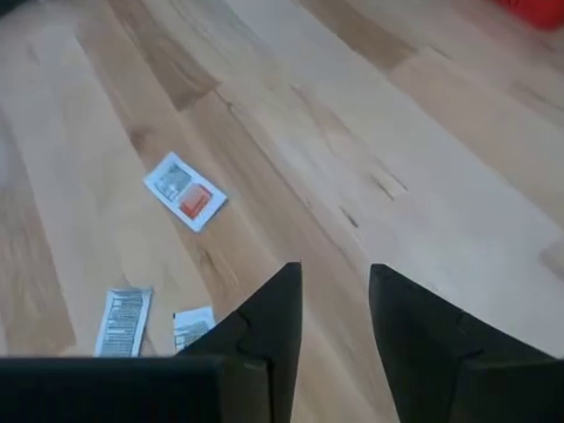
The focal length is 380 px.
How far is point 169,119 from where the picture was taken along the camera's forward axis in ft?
0.99

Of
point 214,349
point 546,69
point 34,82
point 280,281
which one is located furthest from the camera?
point 34,82

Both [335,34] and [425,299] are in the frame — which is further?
[335,34]

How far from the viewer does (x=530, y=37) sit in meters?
0.24

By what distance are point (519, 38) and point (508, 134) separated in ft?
0.25

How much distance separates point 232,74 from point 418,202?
0.585 feet

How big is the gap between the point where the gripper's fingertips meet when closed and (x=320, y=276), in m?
0.11

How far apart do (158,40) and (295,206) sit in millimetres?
220

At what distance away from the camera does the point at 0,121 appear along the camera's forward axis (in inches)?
14.30

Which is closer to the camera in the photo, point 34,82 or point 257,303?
point 257,303

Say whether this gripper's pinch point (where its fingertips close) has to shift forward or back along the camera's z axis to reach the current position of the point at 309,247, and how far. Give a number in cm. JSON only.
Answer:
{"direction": "forward", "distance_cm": 11.6}

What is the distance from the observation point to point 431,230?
207mm

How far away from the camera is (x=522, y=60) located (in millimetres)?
234

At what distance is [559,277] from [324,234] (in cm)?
12.1

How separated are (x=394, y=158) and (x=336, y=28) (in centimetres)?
12.6

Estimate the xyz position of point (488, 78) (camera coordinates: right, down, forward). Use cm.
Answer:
(13.1, -8.5, 23.6)

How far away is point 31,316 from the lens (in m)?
0.26

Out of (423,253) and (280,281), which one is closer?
(280,281)

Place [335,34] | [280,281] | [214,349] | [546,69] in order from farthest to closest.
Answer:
[335,34] > [546,69] > [280,281] > [214,349]

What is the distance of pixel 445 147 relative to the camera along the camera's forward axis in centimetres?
22.5

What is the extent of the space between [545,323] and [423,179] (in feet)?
0.31

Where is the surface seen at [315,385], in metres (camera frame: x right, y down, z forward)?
(0.017, 0.088, 0.192)

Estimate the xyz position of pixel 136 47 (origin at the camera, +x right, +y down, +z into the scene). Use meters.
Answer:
(-0.131, -0.148, 0.352)

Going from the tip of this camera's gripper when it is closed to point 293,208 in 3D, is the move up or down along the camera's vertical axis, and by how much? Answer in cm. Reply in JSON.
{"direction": "up", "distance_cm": 2.1}

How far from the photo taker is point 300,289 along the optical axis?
91 millimetres

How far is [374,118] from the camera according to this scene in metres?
0.25

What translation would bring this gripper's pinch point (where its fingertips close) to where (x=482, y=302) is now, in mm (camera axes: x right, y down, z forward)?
(83, 26, 76)
